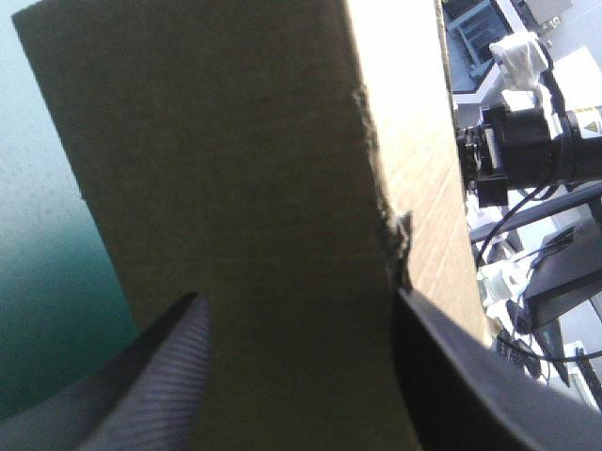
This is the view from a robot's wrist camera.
Input: the spot at pixel (324, 166) or the spot at pixel (134, 428) nearer to camera
Output: The spot at pixel (134, 428).
Input: From the camera's point of view, which is nearer: the spot at pixel (511, 412) or the spot at pixel (411, 304)?
Output: The spot at pixel (511, 412).
Input: Give the depth of the spot at pixel (256, 45) relative to the camera. Give it in cm.
Output: About 10.9 centimeters.
Input: How far is the spot at pixel (300, 291) from me, looking through this camera (cm)?
Output: About 12.7 centimeters.
Input: Check whether the distance from the camera to the spot at pixel (120, 398) exceeds 10 centimeters.
Output: Nope.
Input: What is the Euclidean distance between the spot at pixel (120, 398) and the spot at pixel (411, 304) (cm)?
Output: About 6.3 centimeters.
